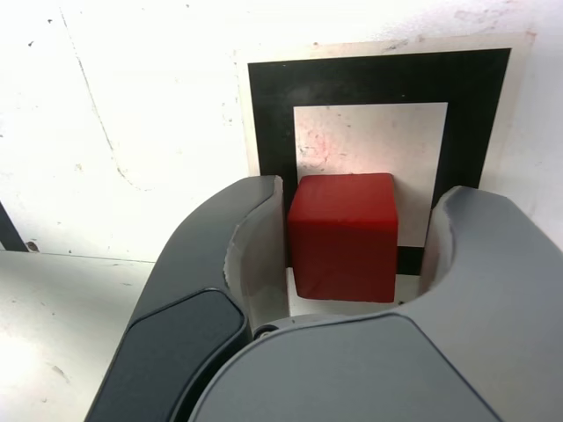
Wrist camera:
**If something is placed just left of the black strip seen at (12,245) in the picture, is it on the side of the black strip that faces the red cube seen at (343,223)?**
No

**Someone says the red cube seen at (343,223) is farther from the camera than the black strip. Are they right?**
No

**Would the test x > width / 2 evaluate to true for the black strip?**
No

